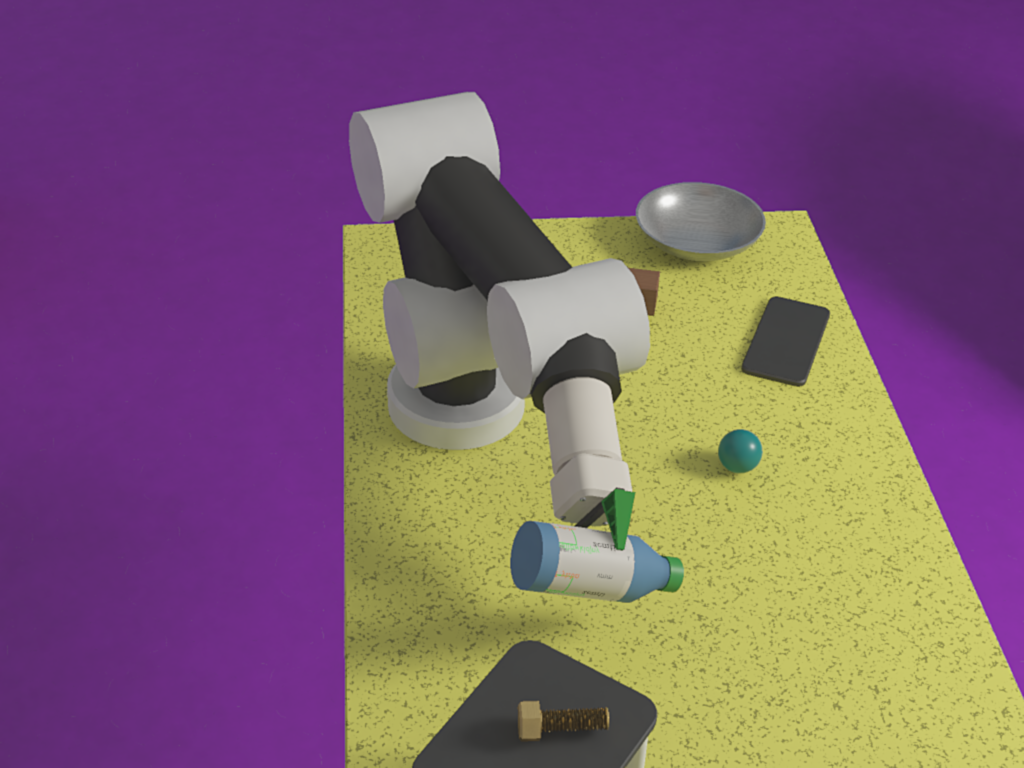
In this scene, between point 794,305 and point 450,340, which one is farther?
point 794,305

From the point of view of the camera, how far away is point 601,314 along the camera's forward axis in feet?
4.257

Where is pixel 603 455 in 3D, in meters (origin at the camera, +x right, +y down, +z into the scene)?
(0.077, 0.060, 1.246)

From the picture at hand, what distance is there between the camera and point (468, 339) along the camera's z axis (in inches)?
54.83

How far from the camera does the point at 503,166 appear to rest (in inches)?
135.37

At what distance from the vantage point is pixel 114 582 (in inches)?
94.93

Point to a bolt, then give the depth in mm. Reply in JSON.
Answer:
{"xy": [557, 720], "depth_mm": 1023}

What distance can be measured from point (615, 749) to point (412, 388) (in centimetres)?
53.9

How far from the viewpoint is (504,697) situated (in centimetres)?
105.9

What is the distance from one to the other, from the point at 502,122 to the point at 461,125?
2.257 metres

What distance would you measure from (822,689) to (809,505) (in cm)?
22.1

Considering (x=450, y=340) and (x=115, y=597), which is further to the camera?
(x=115, y=597)

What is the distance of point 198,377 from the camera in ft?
9.254

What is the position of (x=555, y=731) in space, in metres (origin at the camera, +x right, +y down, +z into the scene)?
(0.030, 0.242, 1.037)

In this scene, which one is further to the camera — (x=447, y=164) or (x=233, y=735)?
(x=233, y=735)

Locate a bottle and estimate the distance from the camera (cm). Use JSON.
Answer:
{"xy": [589, 564], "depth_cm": 118.0}

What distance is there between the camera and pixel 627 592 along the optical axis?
1.203 meters

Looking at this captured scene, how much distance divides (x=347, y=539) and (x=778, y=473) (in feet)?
1.377

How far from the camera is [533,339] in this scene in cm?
127.7
